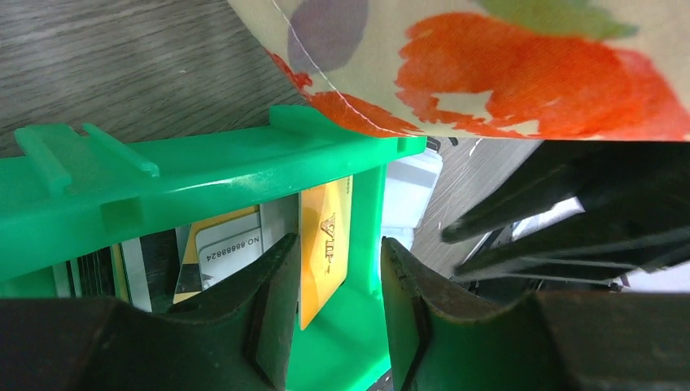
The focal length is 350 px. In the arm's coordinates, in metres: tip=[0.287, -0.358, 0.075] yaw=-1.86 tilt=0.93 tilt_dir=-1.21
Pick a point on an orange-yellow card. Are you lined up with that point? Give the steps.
Orange-yellow card: at (324, 199)
Spot straight below the gripper: (313, 228)
Error right in the image ≈ 0.008 m
Error up in the image ≈ 0.011 m
Image right, in the arm's axes = (cos(yaw), sin(yaw)) = (cos(-1.86), sin(-1.86)) = (-0.285, -0.958)
Image up, in the arm's axes = (-sin(yaw), cos(yaw)) = (0.958, -0.285)
Move = error right * image right + error up * image up = 0.008 * (-0.285, -0.958) + 0.011 * (0.958, -0.285) = (0.008, -0.011) m
Goal = tip + move = (0.287, -0.358) + (0.008, -0.011) = (0.295, -0.369) m
Length of the move = sqrt(0.008^2 + (-0.011)^2) = 0.014 m
Lined up (within 0.02 m)? 0.014 < 0.02, so yes
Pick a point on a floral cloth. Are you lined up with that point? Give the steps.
Floral cloth: at (554, 69)
Spot straight below the gripper: (313, 228)
Error right in the image ≈ -0.028 m, after correcting for the viewing angle (in raw pixels, the point is right of the landing spot)
Error up in the image ≈ 0.069 m
Image right, in the arm's axes = (cos(yaw), sin(yaw)) = (cos(-1.86), sin(-1.86)) = (-0.285, -0.958)
Image up, in the arm's axes = (-sin(yaw), cos(yaw)) = (0.958, -0.285)
Move = error right * image right + error up * image up = -0.028 * (-0.285, -0.958) + 0.069 * (0.958, -0.285) = (0.074, 0.007) m
Goal = tip + move = (0.287, -0.358) + (0.074, 0.007) = (0.361, -0.351) m
Length of the move = sqrt(0.074^2 + 0.007^2) = 0.074 m
Lined up (within 0.02 m)? 0.074 >= 0.02, so no
